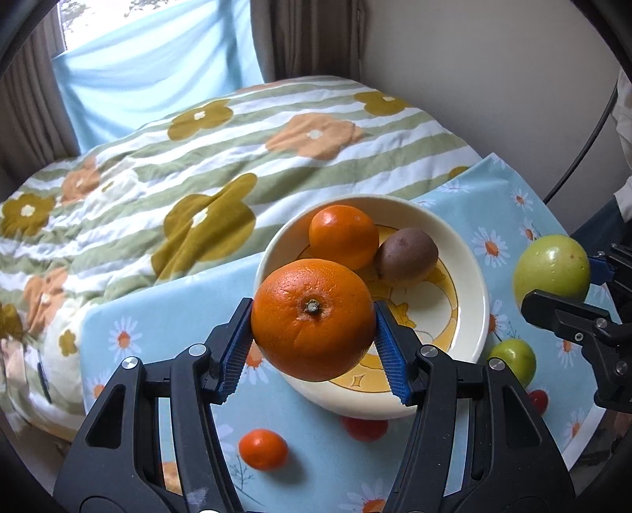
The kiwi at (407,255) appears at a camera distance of 19.0 centimetres.
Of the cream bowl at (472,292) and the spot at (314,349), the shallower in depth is the spot at (314,349).
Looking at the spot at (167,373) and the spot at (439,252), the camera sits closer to the spot at (167,373).
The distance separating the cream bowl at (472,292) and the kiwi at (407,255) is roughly 7.6 centimetres.
